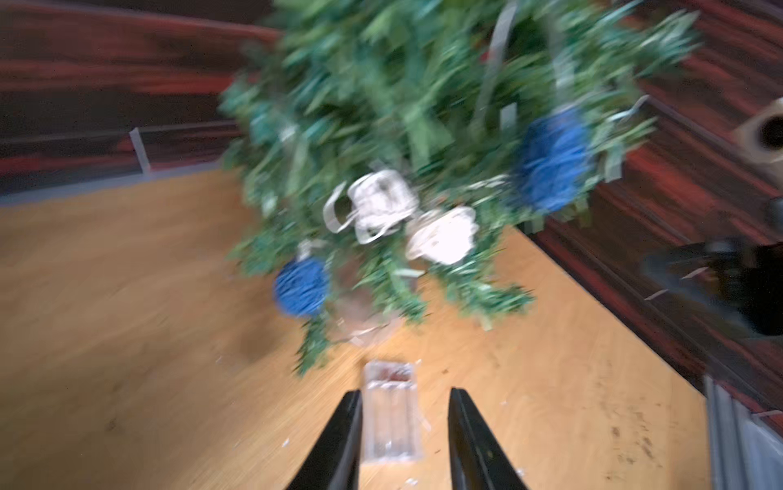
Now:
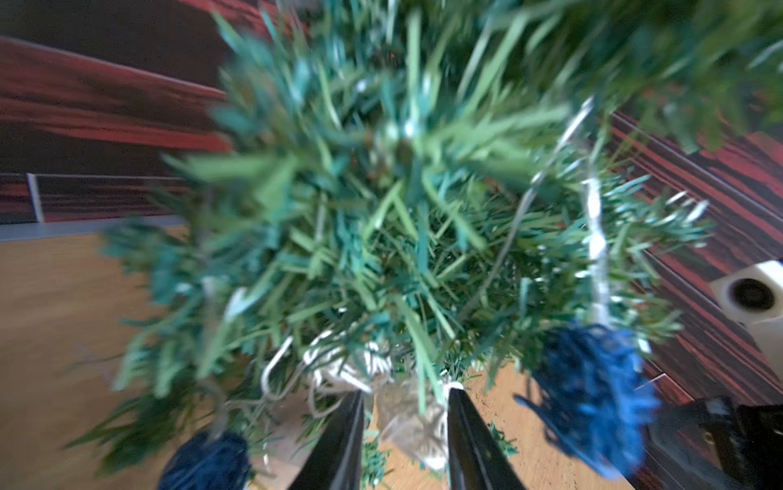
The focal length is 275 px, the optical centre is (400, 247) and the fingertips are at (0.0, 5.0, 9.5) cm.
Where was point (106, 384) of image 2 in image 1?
[223, 277]
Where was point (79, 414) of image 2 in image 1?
[211, 295]
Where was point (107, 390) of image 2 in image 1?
[225, 279]
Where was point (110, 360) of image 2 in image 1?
[222, 260]
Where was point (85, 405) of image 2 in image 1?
[213, 290]
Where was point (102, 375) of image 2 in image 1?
[220, 271]
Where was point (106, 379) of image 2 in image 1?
[222, 274]
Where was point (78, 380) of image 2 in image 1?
[205, 274]
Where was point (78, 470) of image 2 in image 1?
[219, 324]
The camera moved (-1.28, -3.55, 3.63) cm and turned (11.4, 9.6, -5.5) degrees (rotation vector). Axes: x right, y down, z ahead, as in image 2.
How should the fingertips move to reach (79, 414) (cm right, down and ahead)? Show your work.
In image 1: (211, 295)
Lens distortion: small
With the camera's turn undone = (211, 295) rotated by (-11.4, -9.6, 5.5) degrees = (112, 341)
Shift in y = 341 − 414 = -73 px
Pixels from centre = 341 − 247 = 94 px
Depth = (focal length × move down − pixels from centre × move ahead) ÷ shift = (275 × (-3.55) − 94 × 3.63) ÷ (-73) = (-976.25 − 341.22) ÷ (-73) = -1317.47 ÷ (-73) = 18.0 cm
Right of the camera ≈ -21.2 cm
Down from the camera ≈ 10.2 cm
From the fingertips = (right, down, depth) − fingertips = (-21.2, 10.2, 18.0) − (0.0, 5.0, 9.5) = (-21.2, 5.2, 8.5) cm
Between the fingers? no
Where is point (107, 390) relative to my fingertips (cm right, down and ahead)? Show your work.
In image 1: (225, 279)
Lens distortion: small, but non-square pixels can throw off triangulation
Depth ≈ 20.6 cm
Right of the camera ≈ -22.1 cm
Down from the camera ≈ 10.0 cm
From the fingertips = (right, down, depth) − fingertips = (-22.1, 10.0, 20.6) − (0.0, 5.0, 9.5) = (-22.1, 5.0, 11.1) cm
Between the fingers? no
